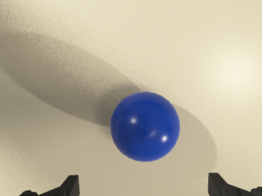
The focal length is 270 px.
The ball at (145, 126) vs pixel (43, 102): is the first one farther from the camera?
no
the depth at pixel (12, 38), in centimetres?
Maybe 28.1 cm.
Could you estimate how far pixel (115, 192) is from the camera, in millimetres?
Somewhere near 312 mm.
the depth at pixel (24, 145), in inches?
It's 12.0 in away.
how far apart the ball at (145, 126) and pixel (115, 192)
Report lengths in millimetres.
About 124 mm.
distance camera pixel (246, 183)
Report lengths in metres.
I'd estimate 0.302 m.
